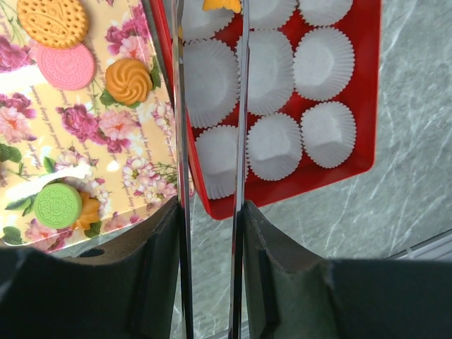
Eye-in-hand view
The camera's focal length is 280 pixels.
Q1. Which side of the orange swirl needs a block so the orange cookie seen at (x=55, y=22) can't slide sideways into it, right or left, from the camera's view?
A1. left

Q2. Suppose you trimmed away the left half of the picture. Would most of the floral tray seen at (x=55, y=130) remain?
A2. no

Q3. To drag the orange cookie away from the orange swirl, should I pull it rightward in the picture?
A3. no

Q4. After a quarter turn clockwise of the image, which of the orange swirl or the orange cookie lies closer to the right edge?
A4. the orange cookie

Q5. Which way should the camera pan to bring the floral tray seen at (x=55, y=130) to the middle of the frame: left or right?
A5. left

